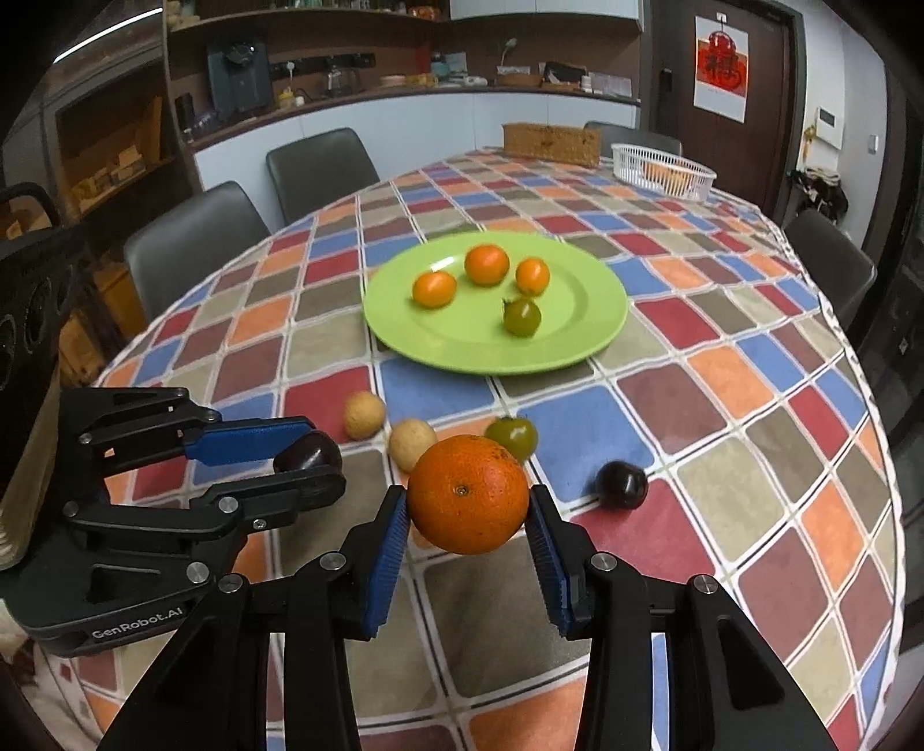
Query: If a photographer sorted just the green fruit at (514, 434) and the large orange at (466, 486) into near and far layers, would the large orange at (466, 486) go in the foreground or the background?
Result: the foreground
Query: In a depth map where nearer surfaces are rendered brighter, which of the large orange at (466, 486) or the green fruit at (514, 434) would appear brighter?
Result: the large orange
